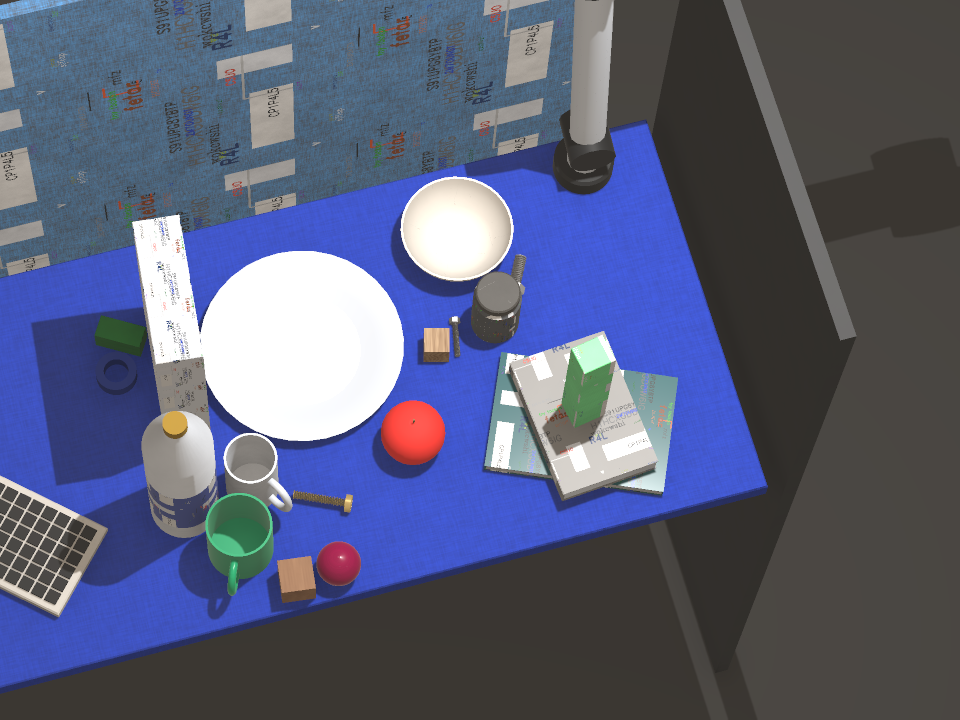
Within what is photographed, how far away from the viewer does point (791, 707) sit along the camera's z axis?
5298mm

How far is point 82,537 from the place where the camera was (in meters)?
4.430

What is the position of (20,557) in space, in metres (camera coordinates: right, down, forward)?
(-0.583, 0.251, 4.414)

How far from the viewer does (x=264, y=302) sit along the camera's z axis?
4.563 m

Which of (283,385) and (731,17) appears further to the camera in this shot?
(283,385)

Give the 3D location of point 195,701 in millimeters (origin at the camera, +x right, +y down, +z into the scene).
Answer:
(-431, 517, 5265)

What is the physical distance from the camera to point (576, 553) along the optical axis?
17.627ft

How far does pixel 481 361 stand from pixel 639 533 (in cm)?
91.2

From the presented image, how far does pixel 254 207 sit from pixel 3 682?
1104 millimetres

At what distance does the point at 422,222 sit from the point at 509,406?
28.3 cm

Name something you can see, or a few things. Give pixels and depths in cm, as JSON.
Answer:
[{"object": "cube", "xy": [296, 579], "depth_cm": 439.0}, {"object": "plate", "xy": [301, 345], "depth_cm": 454.6}]

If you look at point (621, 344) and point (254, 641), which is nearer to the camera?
point (621, 344)

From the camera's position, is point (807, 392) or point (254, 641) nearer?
point (807, 392)

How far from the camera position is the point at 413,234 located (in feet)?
15.060

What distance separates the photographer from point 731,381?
14.947 ft

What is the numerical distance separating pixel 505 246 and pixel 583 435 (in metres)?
0.283

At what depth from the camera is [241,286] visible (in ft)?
14.952

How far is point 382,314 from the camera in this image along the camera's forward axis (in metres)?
4.552
